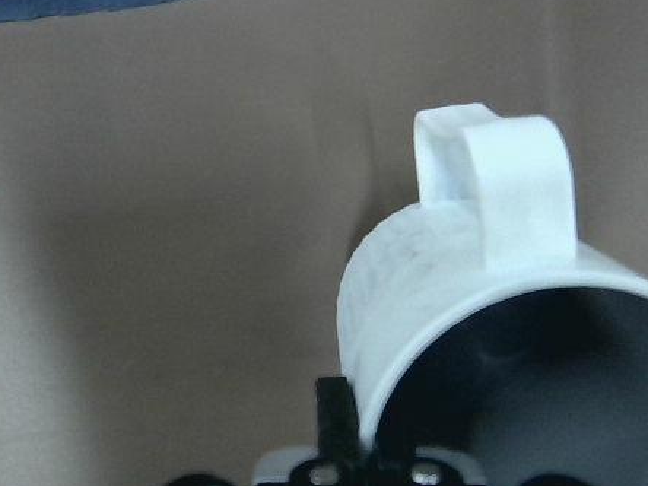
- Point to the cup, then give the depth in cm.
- (520, 336), 22.2 centimeters
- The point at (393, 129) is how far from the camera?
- 21.7 centimeters.
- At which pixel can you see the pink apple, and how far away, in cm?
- The camera can't see the pink apple from here.
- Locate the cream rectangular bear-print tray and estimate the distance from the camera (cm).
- This photo doesn't show any cream rectangular bear-print tray.
